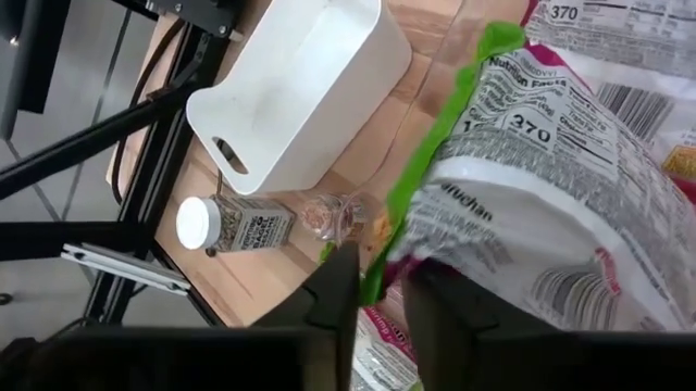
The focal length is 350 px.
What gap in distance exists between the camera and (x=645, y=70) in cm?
15.7

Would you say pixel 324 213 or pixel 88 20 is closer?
pixel 324 213

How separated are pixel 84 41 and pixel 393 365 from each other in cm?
317.2

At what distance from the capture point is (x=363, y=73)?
270mm

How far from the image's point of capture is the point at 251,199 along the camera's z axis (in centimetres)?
34.2

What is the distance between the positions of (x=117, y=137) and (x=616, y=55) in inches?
18.19

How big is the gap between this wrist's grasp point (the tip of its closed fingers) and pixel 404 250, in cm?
2.0

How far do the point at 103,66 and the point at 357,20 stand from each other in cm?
266.1

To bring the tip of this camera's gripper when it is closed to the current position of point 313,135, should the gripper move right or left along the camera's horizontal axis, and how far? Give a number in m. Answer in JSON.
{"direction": "left", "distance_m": 0.039}

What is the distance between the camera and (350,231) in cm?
30.9

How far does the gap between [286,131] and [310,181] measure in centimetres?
7.3

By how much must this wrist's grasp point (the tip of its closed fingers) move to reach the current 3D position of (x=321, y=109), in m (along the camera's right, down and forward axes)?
(-0.031, -0.086, 0.160)

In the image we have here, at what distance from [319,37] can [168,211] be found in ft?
1.06

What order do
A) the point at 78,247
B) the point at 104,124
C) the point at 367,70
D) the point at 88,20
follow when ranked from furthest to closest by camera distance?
1. the point at 88,20
2. the point at 78,247
3. the point at 104,124
4. the point at 367,70

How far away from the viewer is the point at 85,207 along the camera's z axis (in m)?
2.38

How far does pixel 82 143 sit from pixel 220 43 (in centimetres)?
19.5

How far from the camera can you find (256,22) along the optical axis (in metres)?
0.42

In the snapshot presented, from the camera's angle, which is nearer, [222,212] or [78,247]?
[222,212]

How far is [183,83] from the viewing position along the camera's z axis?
0.43 metres

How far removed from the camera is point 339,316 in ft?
0.20

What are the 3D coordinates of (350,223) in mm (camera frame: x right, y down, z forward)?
(2, 22, 304)

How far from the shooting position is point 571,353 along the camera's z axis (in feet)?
0.12

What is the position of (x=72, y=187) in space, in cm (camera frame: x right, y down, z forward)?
(-198.1, -7.3, 250.6)

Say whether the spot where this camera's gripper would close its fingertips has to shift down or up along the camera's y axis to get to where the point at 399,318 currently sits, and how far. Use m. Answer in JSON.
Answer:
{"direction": "down", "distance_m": 0.086}

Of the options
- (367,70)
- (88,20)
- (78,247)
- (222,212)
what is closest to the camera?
(367,70)

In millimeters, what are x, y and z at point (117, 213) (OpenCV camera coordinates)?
(-347, 24, 527)

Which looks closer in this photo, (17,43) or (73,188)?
(17,43)
